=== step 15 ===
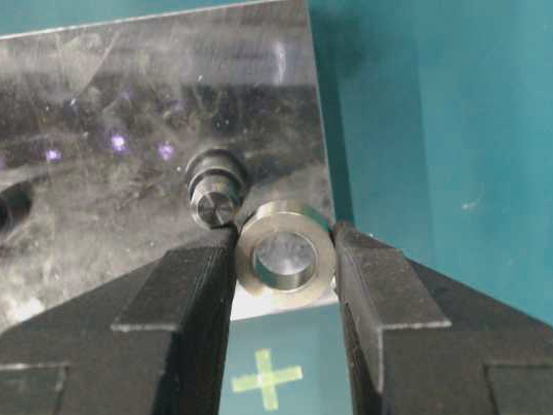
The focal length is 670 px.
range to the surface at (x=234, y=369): 25.4 cm.
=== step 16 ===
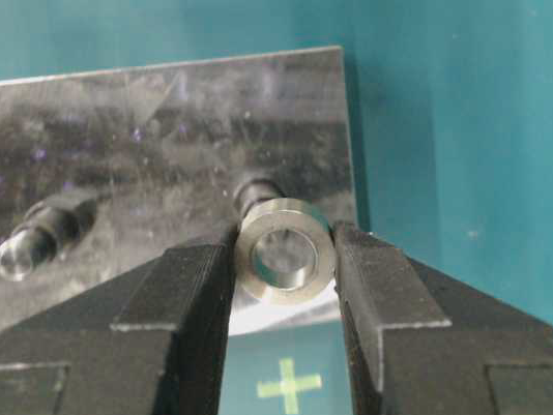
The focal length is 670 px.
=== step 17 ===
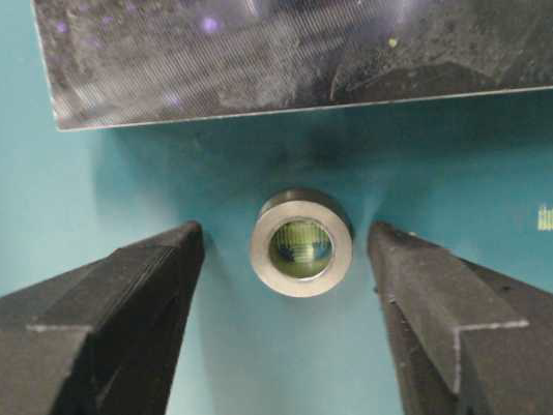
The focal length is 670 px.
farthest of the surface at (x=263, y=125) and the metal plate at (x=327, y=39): The surface at (x=263, y=125).
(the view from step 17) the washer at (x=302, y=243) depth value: 16.7 cm.
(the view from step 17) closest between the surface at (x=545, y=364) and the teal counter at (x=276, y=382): The surface at (x=545, y=364).
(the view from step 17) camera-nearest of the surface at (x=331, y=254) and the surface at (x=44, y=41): The surface at (x=44, y=41).
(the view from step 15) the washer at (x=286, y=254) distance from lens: 22.0 cm.
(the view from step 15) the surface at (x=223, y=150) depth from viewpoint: 20.5 cm.
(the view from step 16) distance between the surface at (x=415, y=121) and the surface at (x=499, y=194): 4.7 cm.
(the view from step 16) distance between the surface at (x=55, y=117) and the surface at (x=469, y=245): 16.9 cm.
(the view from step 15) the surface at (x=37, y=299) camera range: 21.7 cm.
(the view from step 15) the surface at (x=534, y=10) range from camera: 23.1 cm.
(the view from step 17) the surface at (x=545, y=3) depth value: 12.5 cm.
